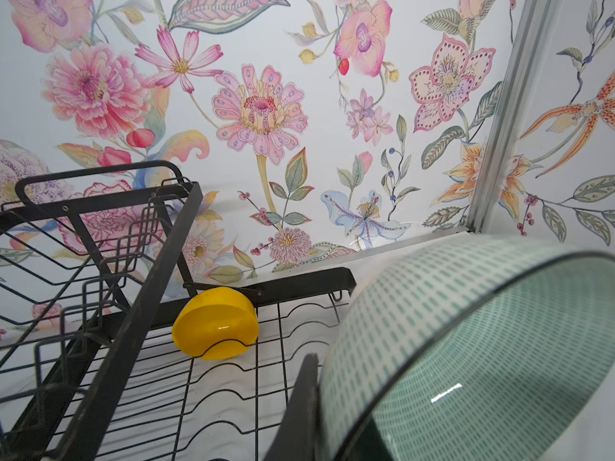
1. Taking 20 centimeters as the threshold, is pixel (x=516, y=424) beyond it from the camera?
No
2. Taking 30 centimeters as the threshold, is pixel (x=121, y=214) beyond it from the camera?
Yes
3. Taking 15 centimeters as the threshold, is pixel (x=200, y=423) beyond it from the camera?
Yes
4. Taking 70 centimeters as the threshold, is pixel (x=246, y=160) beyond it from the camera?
No
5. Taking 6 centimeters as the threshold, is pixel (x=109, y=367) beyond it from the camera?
Yes
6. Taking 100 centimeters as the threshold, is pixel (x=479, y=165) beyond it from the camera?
No
